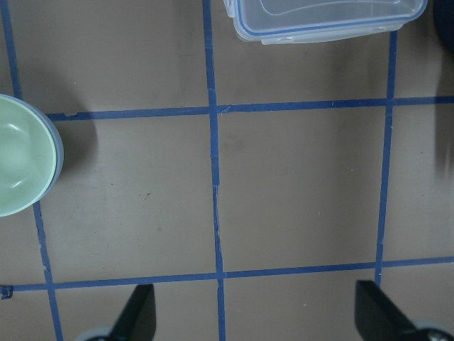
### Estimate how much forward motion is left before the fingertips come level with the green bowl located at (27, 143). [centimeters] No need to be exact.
27cm

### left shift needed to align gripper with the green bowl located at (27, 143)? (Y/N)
Y

